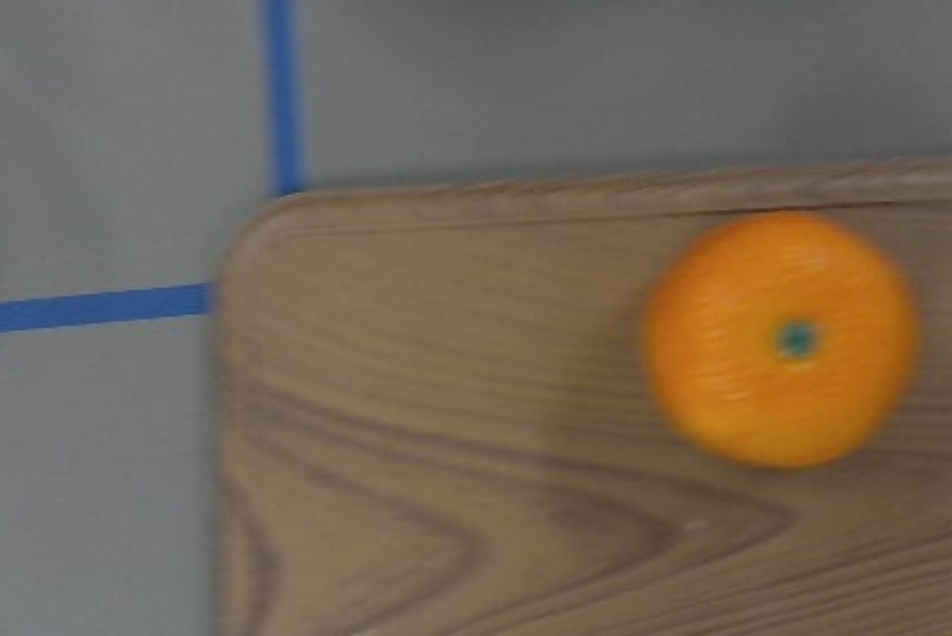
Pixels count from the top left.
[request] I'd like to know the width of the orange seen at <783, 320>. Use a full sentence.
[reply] The width across the orange seen at <783, 320> works out to 2.7 inches.
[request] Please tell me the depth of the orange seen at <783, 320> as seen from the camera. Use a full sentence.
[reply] Seen from the camera, the orange seen at <783, 320> lies at a depth of 10.1 inches.
